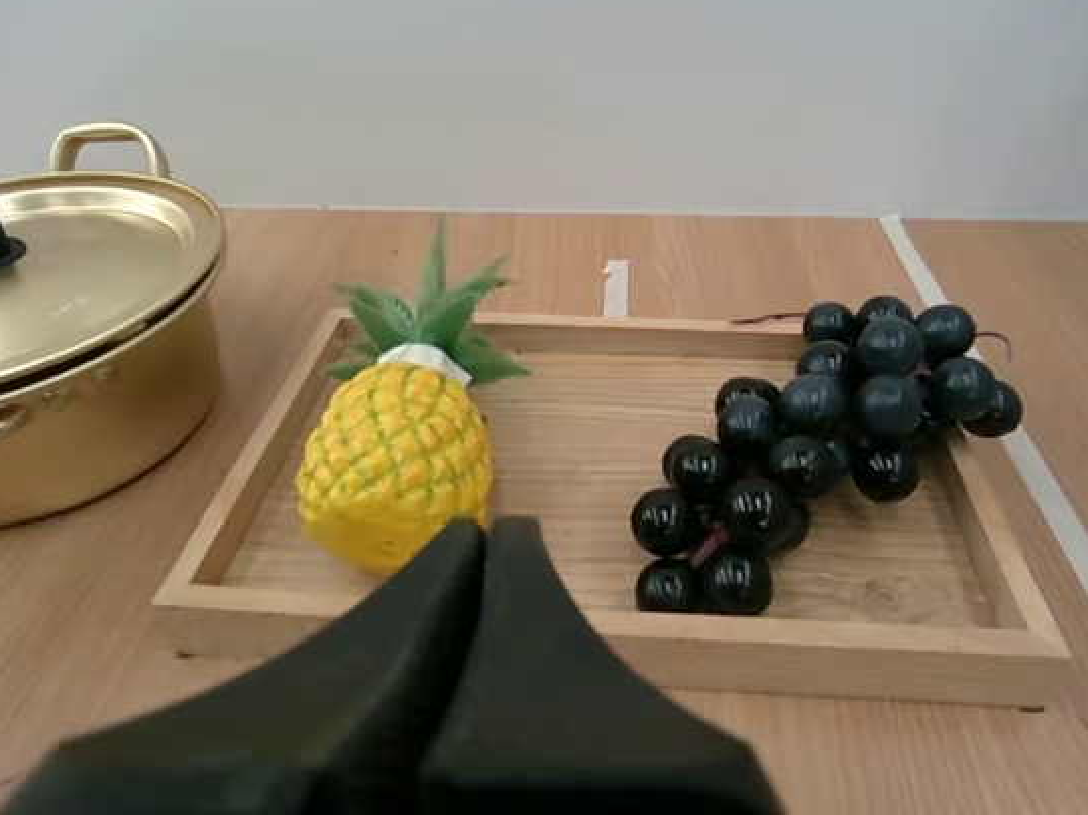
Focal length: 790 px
Please work out how wide the fruit located at (667, 581) is. Measure in centimetres.
Answer: approx. 1.8 cm
Give me the depth of the pineapple. Measure in centimetres.
Answer: approx. 22.3 cm
Which is further into the scene, the fruit located at (667, 581) or the pot?
Answer: the pot
